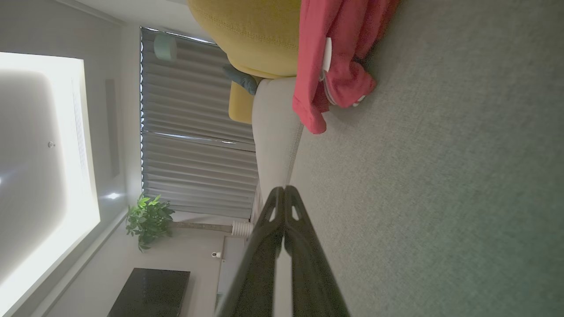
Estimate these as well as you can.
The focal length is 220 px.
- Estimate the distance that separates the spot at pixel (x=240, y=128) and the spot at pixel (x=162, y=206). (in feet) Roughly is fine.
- 6 ft
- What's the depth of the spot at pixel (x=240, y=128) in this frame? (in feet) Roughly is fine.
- 13 ft
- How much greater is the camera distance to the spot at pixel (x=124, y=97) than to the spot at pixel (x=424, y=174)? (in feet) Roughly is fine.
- 11 ft
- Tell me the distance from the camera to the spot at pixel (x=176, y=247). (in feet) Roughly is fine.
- 11 ft
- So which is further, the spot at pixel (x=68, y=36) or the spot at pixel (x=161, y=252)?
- the spot at pixel (x=161, y=252)
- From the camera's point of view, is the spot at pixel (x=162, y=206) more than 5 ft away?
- yes
